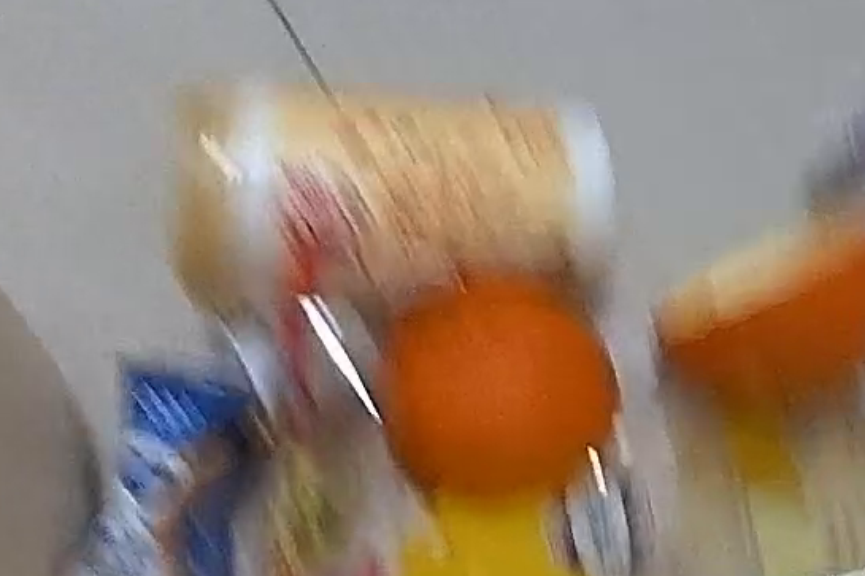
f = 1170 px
Question: Assuming the orange ball stays put, should the tan cylinder pack be carried down or up in the picture to reach it?
Answer: down

Question: Is the width of the orange ball shorter than 5 centimetres?
Answer: no

